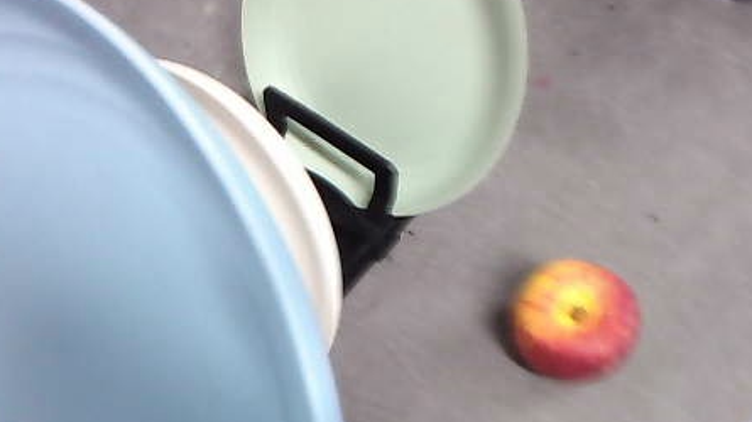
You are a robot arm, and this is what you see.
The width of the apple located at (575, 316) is 7.2 centimetres.
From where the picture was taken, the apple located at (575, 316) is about 44.3 centimetres away.
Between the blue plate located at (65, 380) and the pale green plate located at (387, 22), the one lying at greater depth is the pale green plate.
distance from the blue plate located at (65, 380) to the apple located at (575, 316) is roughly 33.7 centimetres
